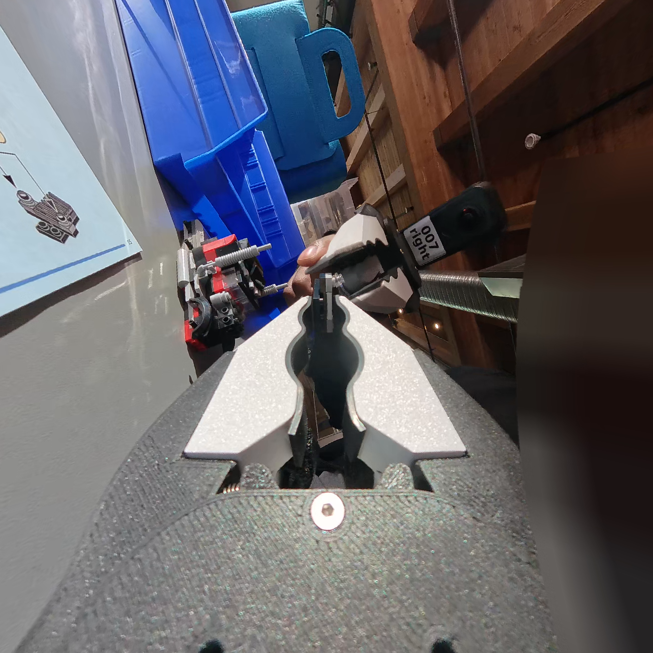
I'm wondering how far point (114, 147) is from the small grey lego sub-assembly at pixel (327, 307).
(A) 17.3 cm
(B) 38.5 cm
(C) 25.8 cm
(D) 11.6 cm
(A)
What's the range from the camera to the small grey lego sub-assembly at pixel (327, 307)?
(A) 8.4 cm
(B) 13.6 cm
(B)
Tell me which of the blue bin at pixel (212, 106) and point (472, 81) is more distant from the lens.
(A) the blue bin at pixel (212, 106)
(B) point (472, 81)
(B)
camera to point (324, 437) distance pls
(A) 198.3 cm
(B) 110.6 cm
(A)
What's the z-distance of point (325, 140) from the camera?
(A) 56.8 cm
(B) 90.3 cm
(A)
From this vantage point, how far off is point (280, 336)?
(A) 10.2 cm
(B) 21.8 cm
(A)
Order point (264, 419) and point (114, 147) by distance to the camera: which is closest?
(A) point (264, 419)
(B) point (114, 147)
(A)
